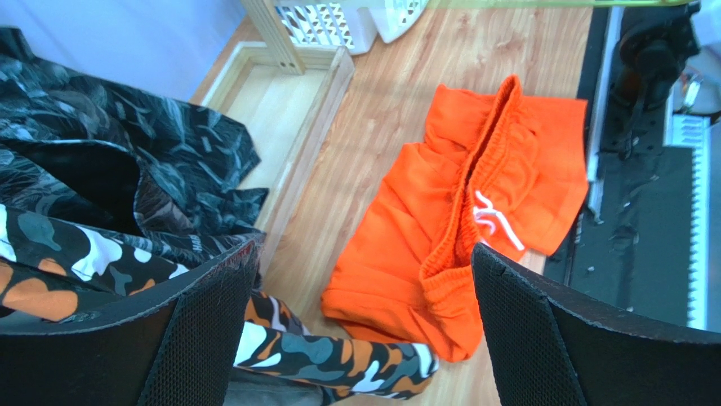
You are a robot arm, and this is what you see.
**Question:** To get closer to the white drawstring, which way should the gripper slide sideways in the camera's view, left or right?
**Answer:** right

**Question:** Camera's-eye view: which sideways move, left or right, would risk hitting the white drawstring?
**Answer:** right

